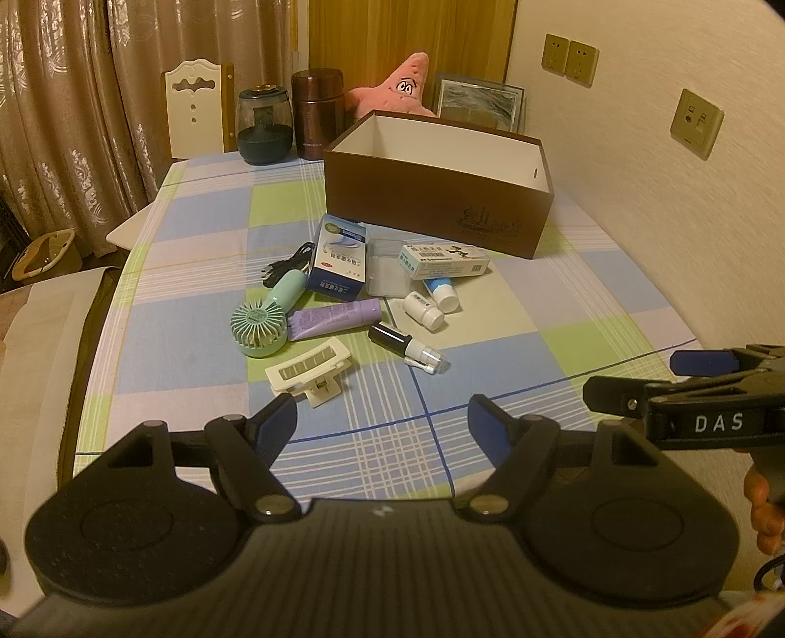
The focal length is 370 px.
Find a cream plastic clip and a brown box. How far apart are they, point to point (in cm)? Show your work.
Cream plastic clip: at (309, 373), depth ~ 35.0 cm
Brown box: at (451, 180), depth ~ 48.1 cm
Offset in the image plane ~ 29.5 cm
Depth offset = 48.1 - 35.0 = 13.1 cm
Straight-line distance = sqrt(offset in the image plane**2 + depth offset**2) = sqrt(29.5**2 + 13.1**2) = 32.3 cm
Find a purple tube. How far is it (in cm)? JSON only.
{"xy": [314, 322], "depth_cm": 41.6}
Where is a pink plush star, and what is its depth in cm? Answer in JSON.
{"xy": [399, 93], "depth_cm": 69.0}
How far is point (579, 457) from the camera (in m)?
0.081
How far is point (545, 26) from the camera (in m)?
0.581
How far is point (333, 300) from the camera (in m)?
0.461
